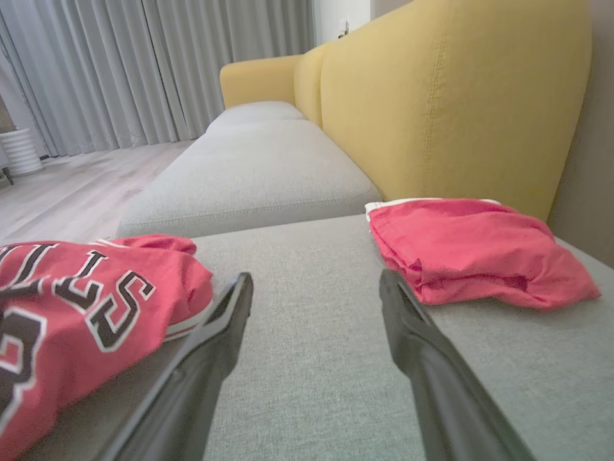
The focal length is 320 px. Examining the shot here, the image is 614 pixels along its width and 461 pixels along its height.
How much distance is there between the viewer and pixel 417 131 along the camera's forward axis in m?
0.567

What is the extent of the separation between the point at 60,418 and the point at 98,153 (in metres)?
3.857

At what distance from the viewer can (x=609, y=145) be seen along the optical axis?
1.723 feet

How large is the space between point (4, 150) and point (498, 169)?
10.955 ft

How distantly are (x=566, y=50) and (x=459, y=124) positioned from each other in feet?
0.648

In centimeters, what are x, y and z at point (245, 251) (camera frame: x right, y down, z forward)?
(-7.2, 2.5, 36.9)

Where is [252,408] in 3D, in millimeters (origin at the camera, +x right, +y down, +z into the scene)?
(-34, 110, 187)

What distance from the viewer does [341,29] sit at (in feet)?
7.190

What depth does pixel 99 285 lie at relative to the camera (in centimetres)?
19.5

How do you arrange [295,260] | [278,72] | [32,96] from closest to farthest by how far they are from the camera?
1. [295,260]
2. [278,72]
3. [32,96]

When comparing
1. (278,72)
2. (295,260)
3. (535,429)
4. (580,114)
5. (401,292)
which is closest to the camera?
(401,292)

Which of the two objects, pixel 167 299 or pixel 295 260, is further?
pixel 295 260

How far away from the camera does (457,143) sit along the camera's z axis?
0.543 metres

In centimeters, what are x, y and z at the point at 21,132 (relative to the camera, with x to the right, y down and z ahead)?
(-240.6, -82.4, 267.7)

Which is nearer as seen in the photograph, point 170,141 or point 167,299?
point 167,299

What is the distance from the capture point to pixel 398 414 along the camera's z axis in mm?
178

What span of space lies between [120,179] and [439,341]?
8.577 ft

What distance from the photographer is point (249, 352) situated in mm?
225

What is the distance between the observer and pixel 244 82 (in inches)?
108.70

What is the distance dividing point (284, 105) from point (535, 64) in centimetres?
196.3

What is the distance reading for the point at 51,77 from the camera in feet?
10.375

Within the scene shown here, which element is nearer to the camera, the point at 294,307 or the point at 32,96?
the point at 294,307

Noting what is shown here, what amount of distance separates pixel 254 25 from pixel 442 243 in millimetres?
3628
